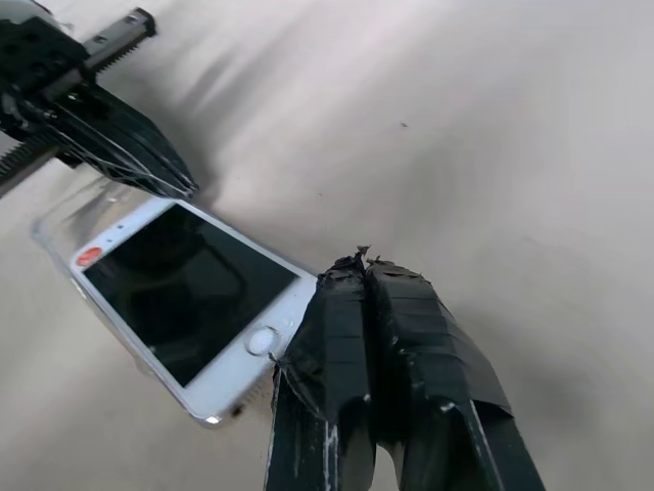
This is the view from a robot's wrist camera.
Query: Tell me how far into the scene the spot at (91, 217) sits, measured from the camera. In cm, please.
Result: Around 20.1 centimeters
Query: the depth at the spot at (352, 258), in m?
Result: Around 0.097 meters
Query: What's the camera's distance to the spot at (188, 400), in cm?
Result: Around 12.0 centimeters
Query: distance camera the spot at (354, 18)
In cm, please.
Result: Around 20.3 centimeters
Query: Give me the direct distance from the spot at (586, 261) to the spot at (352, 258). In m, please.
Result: Around 0.074 meters
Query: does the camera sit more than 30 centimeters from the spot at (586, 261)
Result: No
